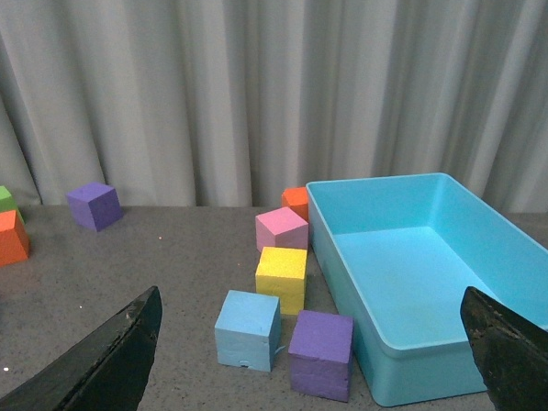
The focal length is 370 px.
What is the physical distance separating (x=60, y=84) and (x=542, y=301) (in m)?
0.757

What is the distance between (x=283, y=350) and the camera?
0.420 metres

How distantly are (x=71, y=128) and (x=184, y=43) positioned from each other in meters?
0.249

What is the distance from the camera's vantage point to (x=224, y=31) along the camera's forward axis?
56.8 cm

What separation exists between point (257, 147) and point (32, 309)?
44.6 centimetres

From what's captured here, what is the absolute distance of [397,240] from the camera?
0.609 meters

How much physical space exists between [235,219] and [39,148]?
1.231 ft

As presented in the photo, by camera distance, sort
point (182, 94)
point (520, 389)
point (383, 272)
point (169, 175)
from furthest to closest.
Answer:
point (169, 175)
point (182, 94)
point (383, 272)
point (520, 389)

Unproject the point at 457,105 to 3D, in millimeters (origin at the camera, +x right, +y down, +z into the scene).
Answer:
(323, -176, 642)

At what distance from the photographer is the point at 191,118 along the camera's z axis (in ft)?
2.206

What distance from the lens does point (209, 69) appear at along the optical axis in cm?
60.7

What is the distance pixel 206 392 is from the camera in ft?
1.232

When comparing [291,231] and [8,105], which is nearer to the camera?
[291,231]

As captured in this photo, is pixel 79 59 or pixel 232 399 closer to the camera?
pixel 232 399

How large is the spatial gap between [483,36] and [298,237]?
17.88 inches

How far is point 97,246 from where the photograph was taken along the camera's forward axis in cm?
60.5

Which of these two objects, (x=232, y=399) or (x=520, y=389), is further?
(x=232, y=399)

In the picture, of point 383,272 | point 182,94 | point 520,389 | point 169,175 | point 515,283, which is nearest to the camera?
point 520,389

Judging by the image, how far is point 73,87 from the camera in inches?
24.38

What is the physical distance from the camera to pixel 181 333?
444mm

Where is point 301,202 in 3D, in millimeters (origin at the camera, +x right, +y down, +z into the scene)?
(46, -5, 607)

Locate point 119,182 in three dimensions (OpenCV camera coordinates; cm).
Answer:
(-30.7, -4.6, 72.8)

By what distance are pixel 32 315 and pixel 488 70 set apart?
800 millimetres
